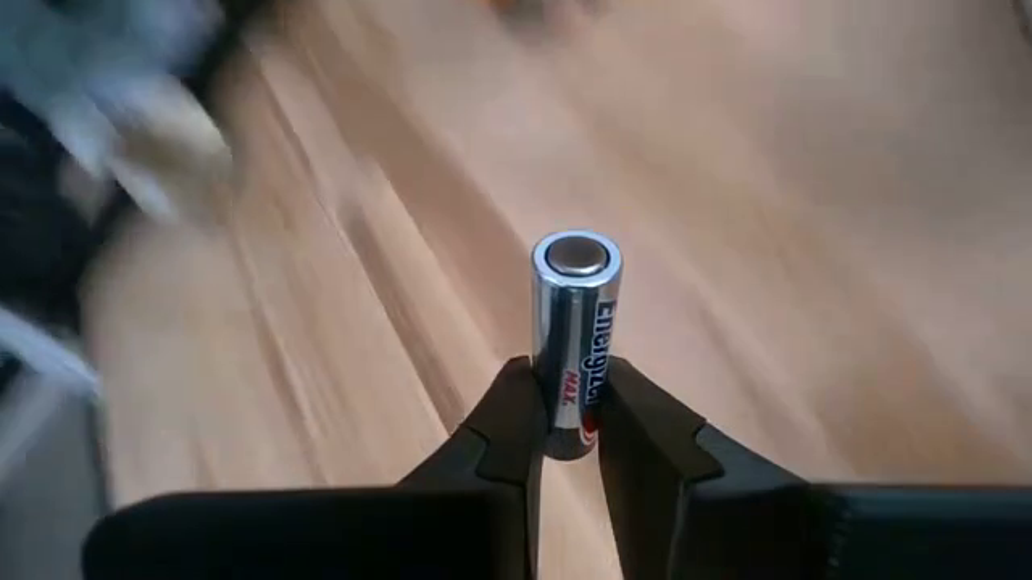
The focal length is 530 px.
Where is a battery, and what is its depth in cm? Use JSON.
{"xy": [574, 258], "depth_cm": 8.2}
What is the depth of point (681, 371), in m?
0.20
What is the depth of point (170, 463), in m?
0.38
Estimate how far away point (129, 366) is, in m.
0.44
